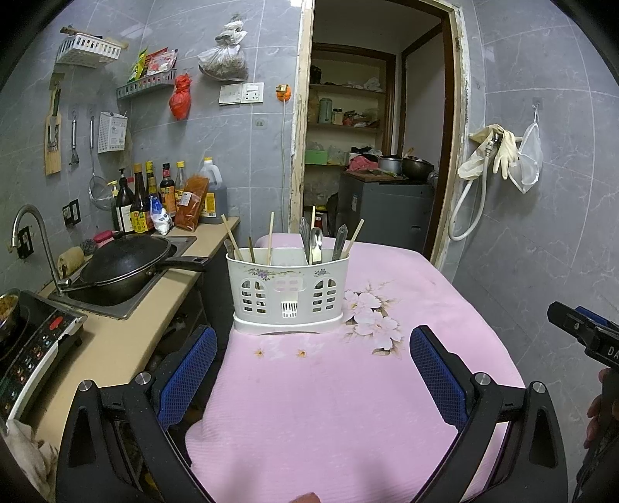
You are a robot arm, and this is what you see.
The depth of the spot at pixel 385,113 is 1.80 meters.
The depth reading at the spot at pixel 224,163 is 0.83 meters.
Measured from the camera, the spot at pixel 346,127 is 1.91 meters away.
